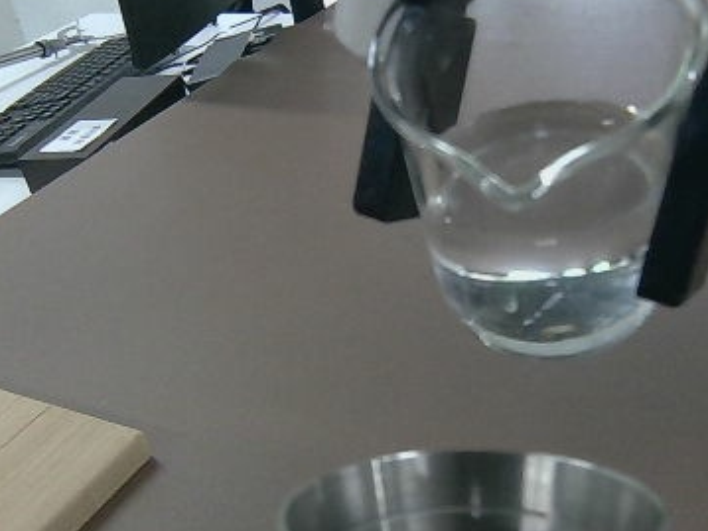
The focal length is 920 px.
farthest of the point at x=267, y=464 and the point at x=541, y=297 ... The point at x=267, y=464
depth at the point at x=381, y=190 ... 166 mm
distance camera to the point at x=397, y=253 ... 595 mm
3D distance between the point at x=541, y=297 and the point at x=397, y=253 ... 452 mm
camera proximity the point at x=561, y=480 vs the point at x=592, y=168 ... The point at x=592, y=168
